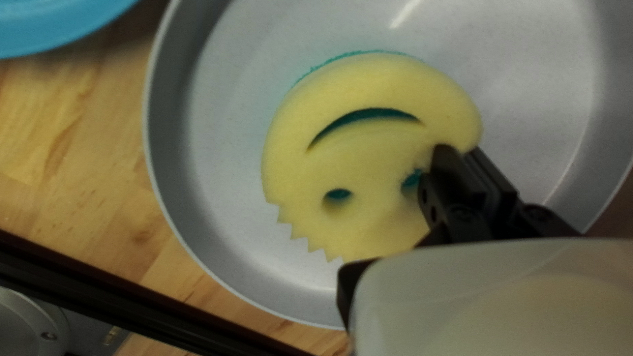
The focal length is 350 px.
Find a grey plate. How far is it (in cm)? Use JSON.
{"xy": [231, 165], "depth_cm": 19.3}
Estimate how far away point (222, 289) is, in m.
0.247
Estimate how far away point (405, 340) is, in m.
0.062
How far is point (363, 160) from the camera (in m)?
0.149
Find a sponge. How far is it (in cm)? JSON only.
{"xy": [362, 152], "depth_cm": 14.7}
